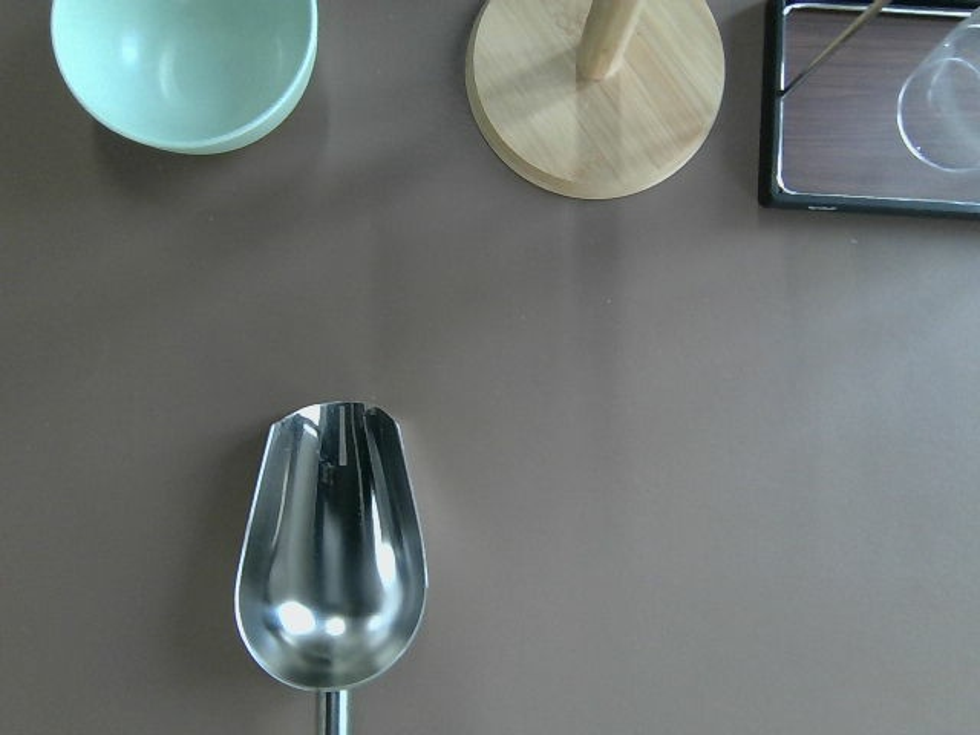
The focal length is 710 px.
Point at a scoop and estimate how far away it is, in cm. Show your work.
Location: (331, 582)
Edges: (309, 689), (369, 405)
Span in the image = sqrt((369 - 309)**2 + (689 - 405)**2) = 290 px
Real span ~ 14.5 cm
Distance from the camera = focal length * real span / span in the image = 710 * 14.5 / 290 = 35.5 cm
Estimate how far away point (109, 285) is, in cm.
40.3
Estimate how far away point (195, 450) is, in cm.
39.8
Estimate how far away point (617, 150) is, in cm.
39.4
